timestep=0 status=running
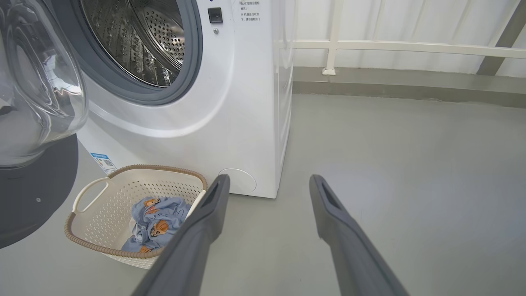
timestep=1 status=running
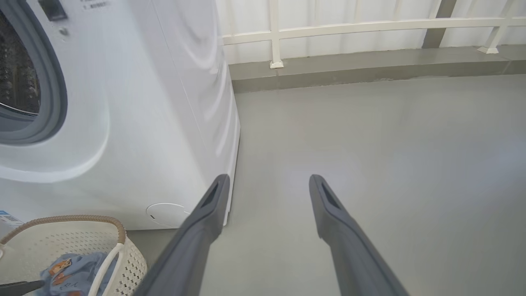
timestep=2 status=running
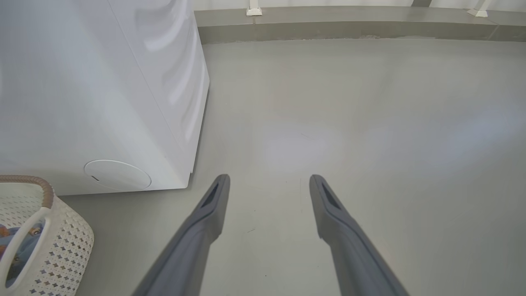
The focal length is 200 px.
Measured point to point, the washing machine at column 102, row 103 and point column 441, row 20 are one hundred twenty-five centimetres apart.
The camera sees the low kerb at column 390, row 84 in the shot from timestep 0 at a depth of ninety-five centimetres.
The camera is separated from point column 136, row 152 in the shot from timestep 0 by fifty-four centimetres.
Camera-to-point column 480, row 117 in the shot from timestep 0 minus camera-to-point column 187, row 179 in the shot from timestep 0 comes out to thirty-one centimetres.
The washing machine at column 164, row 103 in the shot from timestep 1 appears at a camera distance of twenty-five centimetres.
